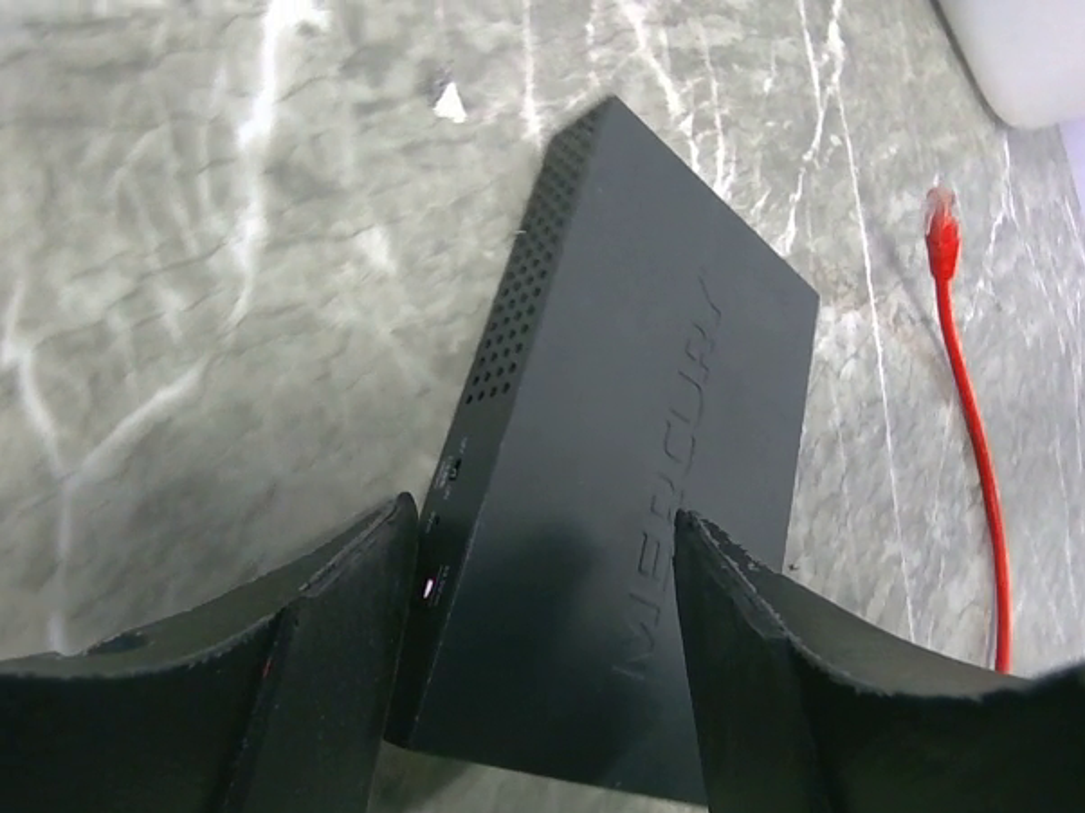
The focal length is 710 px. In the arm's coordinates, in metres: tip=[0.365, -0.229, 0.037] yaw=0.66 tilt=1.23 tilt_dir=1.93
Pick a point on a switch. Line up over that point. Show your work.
Switch: at (633, 451)
Spot straight below the gripper: (546, 521)
Gap right in the picture ~ 0.025 m
Gap up in the picture ~ 0.019 m
Picture right, in the arm's axes = (cos(yaw), sin(yaw)) = (cos(0.66), sin(0.66)) = (0.790, 0.613)
Picture up, in the arm's axes = (-sin(yaw), cos(yaw)) = (-0.613, 0.790)
Move = gap right * picture right + gap up * picture up = 0.025 * (0.790, 0.613) + 0.019 * (-0.613, 0.790) = (0.008, 0.030) m
Target = tip + move = (0.365, -0.229) + (0.008, 0.030) = (0.373, -0.199) m
Distance to move = sqrt(0.008**2 + 0.030**2) = 0.031 m
Lined up to begin with (within 0.02 m)? 0.031 >= 0.02, so no
